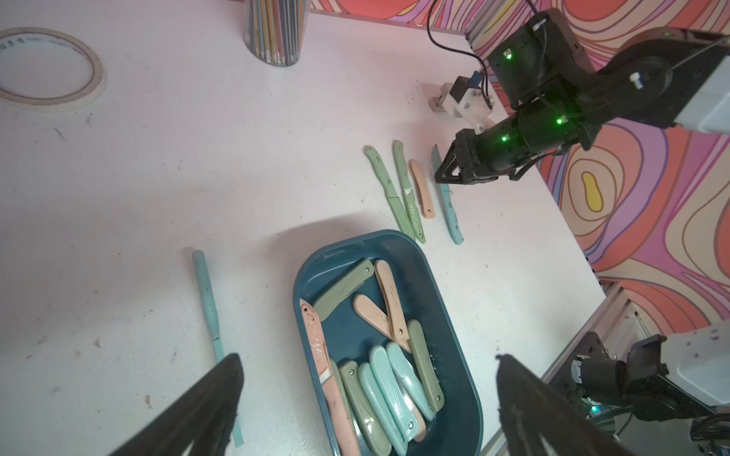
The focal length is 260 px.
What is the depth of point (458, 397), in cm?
29.3
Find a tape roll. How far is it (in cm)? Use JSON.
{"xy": [72, 100], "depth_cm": 25.7}
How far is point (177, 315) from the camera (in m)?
0.24
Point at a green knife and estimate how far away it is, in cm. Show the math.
Pixel: (409, 198)
Edges: (395, 140), (419, 240)
Size in pixels = √((419 − 395)² + (240 − 140)²) = 103 px
True size ≈ 16.6 cm
Depth = focal length × true size / size in pixels = 260 × 16.6 / 103 = 41.9 cm
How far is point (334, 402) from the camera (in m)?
0.26
